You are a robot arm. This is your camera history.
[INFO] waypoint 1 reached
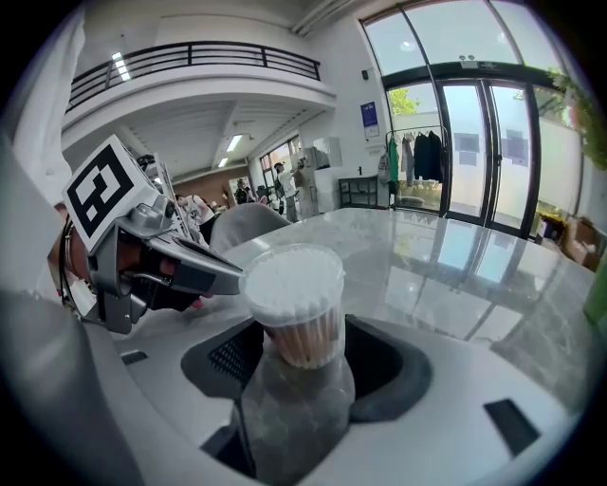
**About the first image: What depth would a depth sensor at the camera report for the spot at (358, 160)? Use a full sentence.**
Looking through the camera, the spot at (358, 160) is about 8.3 ft away.

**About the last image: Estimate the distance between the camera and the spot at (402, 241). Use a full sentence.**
From where the picture was taken, the spot at (402, 241) is about 0.7 ft away.

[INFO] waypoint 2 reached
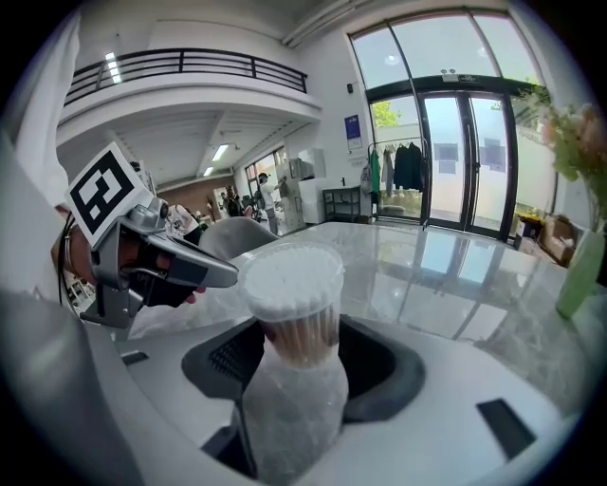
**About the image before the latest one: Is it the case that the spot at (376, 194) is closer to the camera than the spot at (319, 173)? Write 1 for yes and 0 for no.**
1

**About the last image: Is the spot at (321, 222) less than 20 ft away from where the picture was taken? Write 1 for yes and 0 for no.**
1

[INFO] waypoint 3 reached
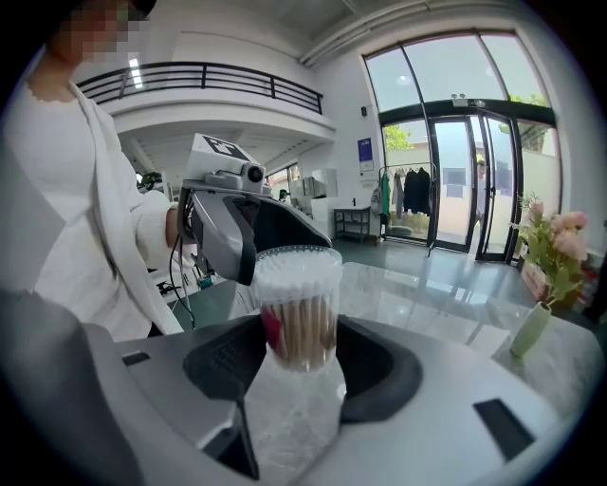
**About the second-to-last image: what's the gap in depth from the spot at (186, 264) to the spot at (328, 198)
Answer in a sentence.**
The depth of the spot at (328, 198) minus the depth of the spot at (186, 264) comes out to 9.8 ft.

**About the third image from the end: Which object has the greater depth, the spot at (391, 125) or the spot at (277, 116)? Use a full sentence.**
Out of the spot at (391, 125) and the spot at (277, 116), the one further from the camera is the spot at (277, 116).

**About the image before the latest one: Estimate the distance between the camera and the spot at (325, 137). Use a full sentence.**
Seen from the camera, the spot at (325, 137) lies at a depth of 8.6 ft.

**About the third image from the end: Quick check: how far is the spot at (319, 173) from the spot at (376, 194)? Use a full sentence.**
The spot at (376, 194) lies at a distance from the spot at (319, 173) of about 4.2 ft.

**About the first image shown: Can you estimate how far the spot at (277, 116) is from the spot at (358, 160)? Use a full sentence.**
Measured in 3D, the distance from the spot at (358, 160) to the spot at (277, 116) is 7.7 ft.

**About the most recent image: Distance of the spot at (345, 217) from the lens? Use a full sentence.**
Relative to the camera, the spot at (345, 217) sits at a depth of 10.3 ft.

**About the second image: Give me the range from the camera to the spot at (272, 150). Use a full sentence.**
The camera sees the spot at (272, 150) at a depth of 13.1 ft.

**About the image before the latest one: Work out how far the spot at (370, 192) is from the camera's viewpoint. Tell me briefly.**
The depth at the spot at (370, 192) is 7.7 ft.

